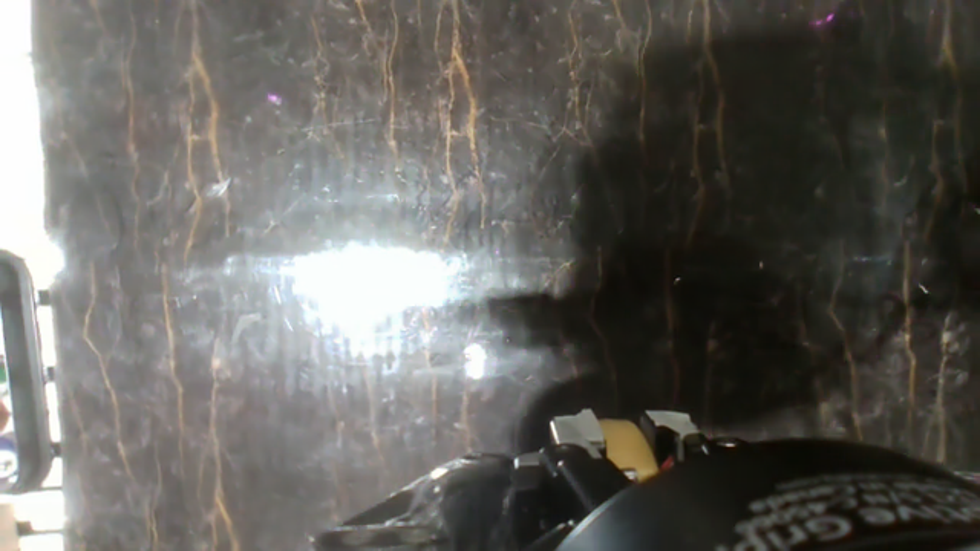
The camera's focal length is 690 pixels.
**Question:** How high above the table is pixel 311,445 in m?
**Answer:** It's 0.00 metres up.

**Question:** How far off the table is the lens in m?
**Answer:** The camera is at 0.41 metres.

